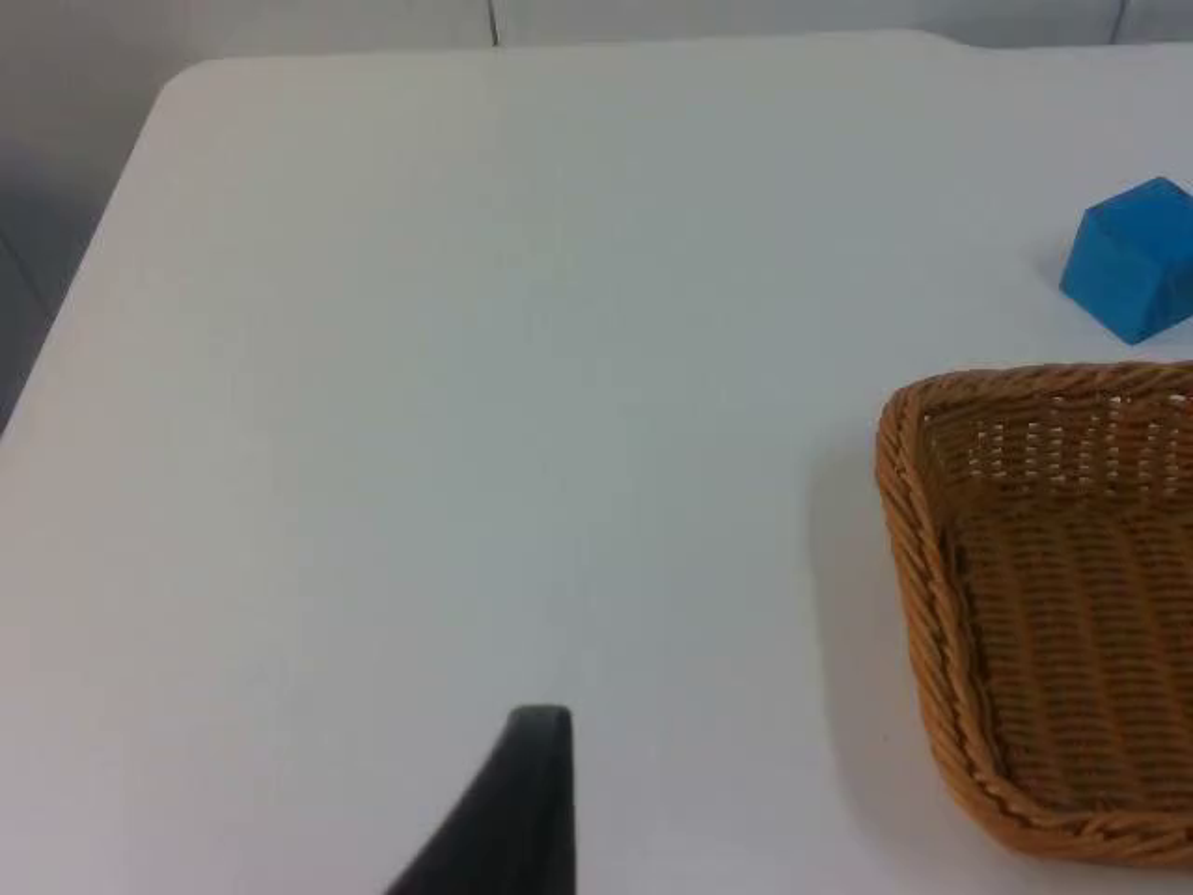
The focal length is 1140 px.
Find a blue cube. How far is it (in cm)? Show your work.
Position in the image: (1132, 258)
Endpoints: (1125, 191), (1125, 342)
Size in the image = 342 - 191 = 151 px
Actual size ≈ 7.0 cm
Depth = focal length × actual size / size in the image = 1140 × 7.0 / 151 = 52.8 cm
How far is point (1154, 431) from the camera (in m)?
0.45
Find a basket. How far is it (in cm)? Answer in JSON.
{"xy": [914, 541], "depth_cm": 40.2}
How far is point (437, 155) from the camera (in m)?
0.67
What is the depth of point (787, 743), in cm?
10.6
